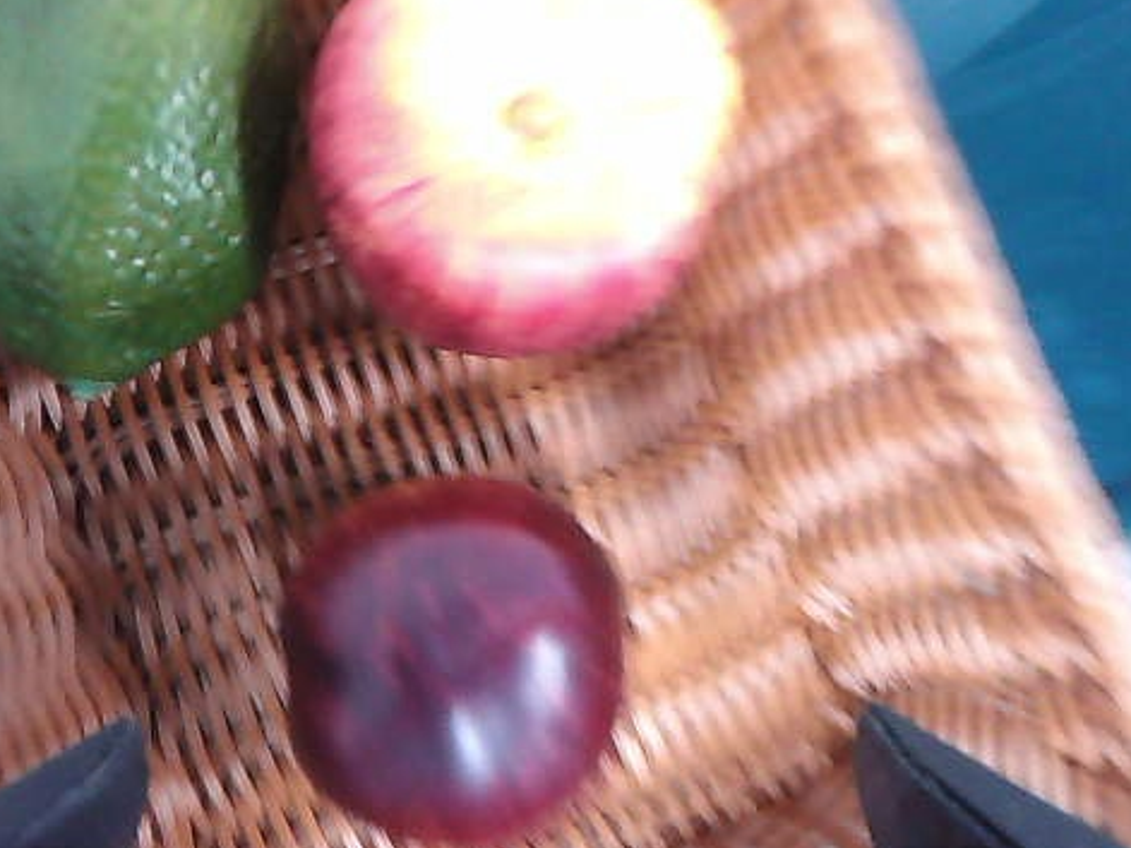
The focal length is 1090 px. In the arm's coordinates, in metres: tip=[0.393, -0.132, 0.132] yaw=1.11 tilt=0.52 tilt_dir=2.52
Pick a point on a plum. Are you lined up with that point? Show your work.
Plum: pixel (452, 657)
Going straight down, the gripper lands at: (489, 723)
Error right in the image ~ -0.006 m
Error up in the image ~ 0.009 m
Image right, in the arm's axes = (cos(yaw), sin(yaw)) = (cos(1.11), sin(1.11)) = (0.445, 0.896)
Image up, in the arm's axes = (-sin(yaw), cos(yaw)) = (-0.896, 0.445)
Move = error right * image right + error up * image up = -0.006 * (0.445, 0.896) + 0.009 * (-0.896, 0.445) = (-0.011, -0.001) m
Goal = tip + move = (0.393, -0.132) + (-0.011, -0.001) = (0.382, -0.133) m
Length of the move = sqrt((-0.011)**2 + (-0.001)**2) = 0.011 m
Lined up (within 0.02 m)? 0.011 < 0.02, so yes
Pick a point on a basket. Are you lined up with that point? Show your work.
Basket: pixel (728, 628)
Going straight down, the gripper lands at: (489, 723)
Error right in the image ~ 0.055 m
Error up in the image ~ 0.015 m
Image right, in the arm's axes = (cos(yaw), sin(yaw)) = (cos(1.11), sin(1.11)) = (0.445, 0.896)
Image up, in the arm's axes = (-sin(yaw), cos(yaw)) = (-0.896, 0.445)
Move = error right * image right + error up * image up = 0.055 * (0.445, 0.896) + 0.015 * (-0.896, 0.445) = (0.011, 0.056) m
Goal = tip + move = (0.393, -0.132) + (0.011, 0.056) = (0.404, -0.076) m
Length of the move = sqrt(0.011**2 + 0.056**2) = 0.057 m
Lined up (within 0.02 m)? 0.057 >= 0.02, so no
